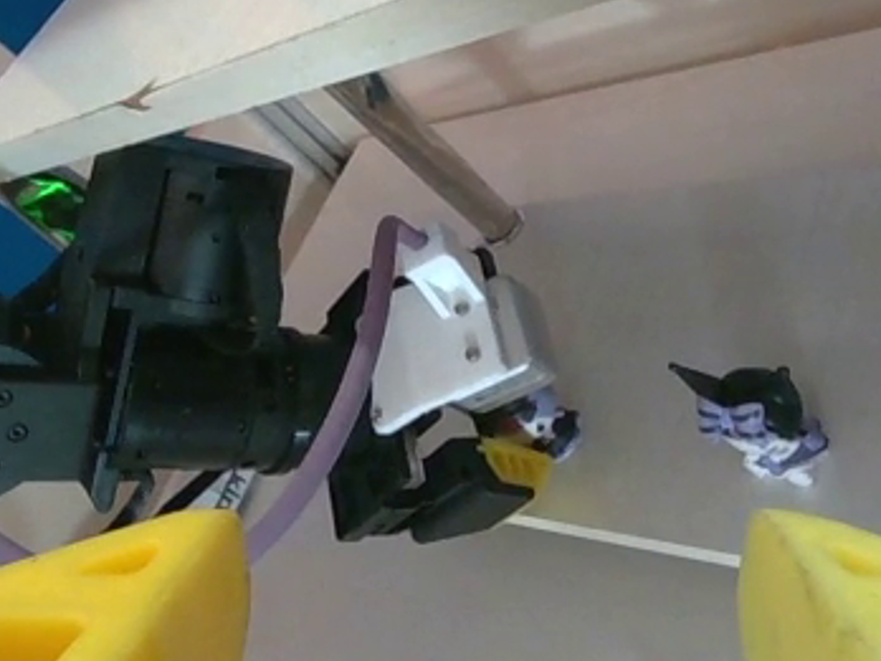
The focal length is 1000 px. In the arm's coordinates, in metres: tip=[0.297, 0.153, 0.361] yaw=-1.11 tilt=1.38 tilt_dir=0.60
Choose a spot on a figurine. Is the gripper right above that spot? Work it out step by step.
Figurine: at (753, 409)
Going straight down, the gripper lands at: (511, 573)
Offset right in the picture: about -0.046 m (measured in the arm's xy plane; from this camera angle, the point appears right of the landing spot)
Offset up in the picture: about 0.187 m
Picture right, in the arm's axes = (cos(yaw), sin(yaw)) = (cos(-1.11), sin(-1.11)) = (0.445, -0.896)
Picture up, in the arm's axes = (-sin(yaw), cos(yaw)) = (0.896, 0.445)
Move = offset right * picture right + offset up * picture up = -0.046 * (0.445, -0.896) + 0.187 * (0.896, 0.445) = (0.147, 0.124) m
Target = tip + move = (0.297, 0.153) + (0.147, 0.124) = (0.444, 0.277) m
Length of the move = sqrt(0.147^2 + 0.124^2) = 0.192 m
Lined up (within 0.02 m)? 0.192 >= 0.02, so no
